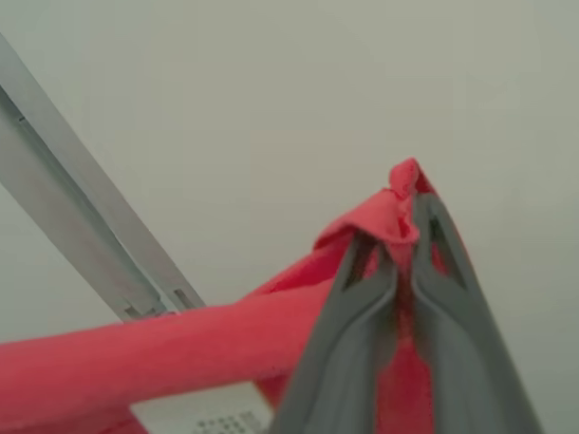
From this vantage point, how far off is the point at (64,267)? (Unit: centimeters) ~53.5 cm.
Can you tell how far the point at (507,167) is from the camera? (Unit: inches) ~17.2 in.
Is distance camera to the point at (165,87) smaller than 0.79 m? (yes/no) Yes.
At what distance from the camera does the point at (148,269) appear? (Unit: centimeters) ~52.6 cm.
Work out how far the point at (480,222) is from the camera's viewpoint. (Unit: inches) ~18.3 in.
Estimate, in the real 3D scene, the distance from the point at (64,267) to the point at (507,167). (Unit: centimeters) ~41.9 cm.
